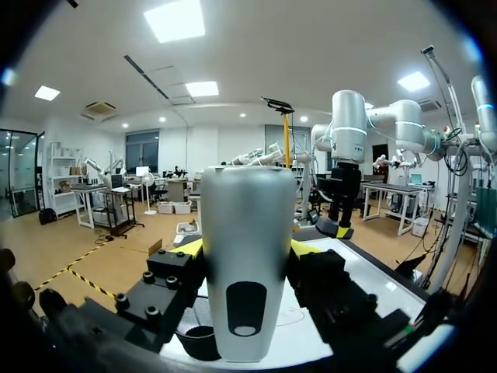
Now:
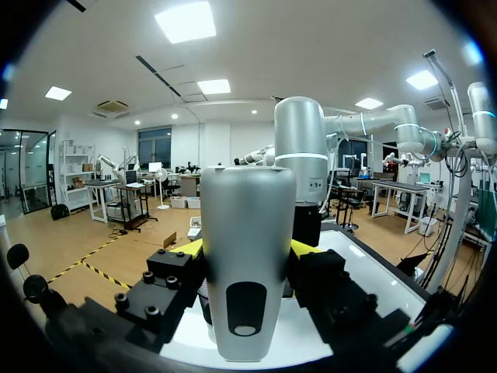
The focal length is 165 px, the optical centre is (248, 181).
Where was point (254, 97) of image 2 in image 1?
[242, 100]
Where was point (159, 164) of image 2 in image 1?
[146, 168]
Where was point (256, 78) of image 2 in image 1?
[245, 80]
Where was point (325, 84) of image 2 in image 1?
[315, 86]
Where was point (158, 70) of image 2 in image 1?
[146, 71]
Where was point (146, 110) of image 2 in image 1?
[134, 113]
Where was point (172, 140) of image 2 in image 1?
[159, 144]
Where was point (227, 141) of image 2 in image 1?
[214, 145]
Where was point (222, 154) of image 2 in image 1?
[210, 158]
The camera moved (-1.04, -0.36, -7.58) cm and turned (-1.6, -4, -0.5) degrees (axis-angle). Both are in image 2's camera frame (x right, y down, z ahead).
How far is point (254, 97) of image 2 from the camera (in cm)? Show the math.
Same point in image 1: (242, 100)
Lens distortion: too large to triangulate
Depth by eye ≈ 353.5 cm
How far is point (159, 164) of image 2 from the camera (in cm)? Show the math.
Same point in image 1: (146, 168)
Lens distortion: too large to triangulate
Depth by eye ≈ 507.0 cm
